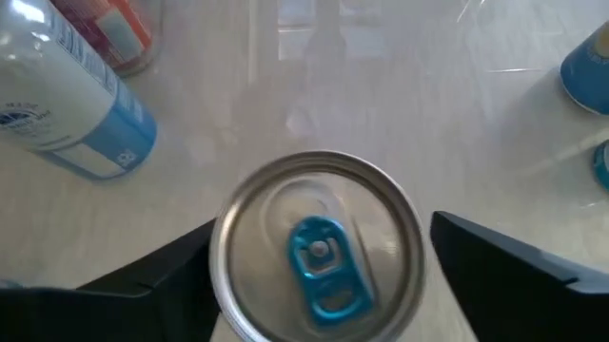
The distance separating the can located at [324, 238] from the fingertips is 3.5 centimetres.
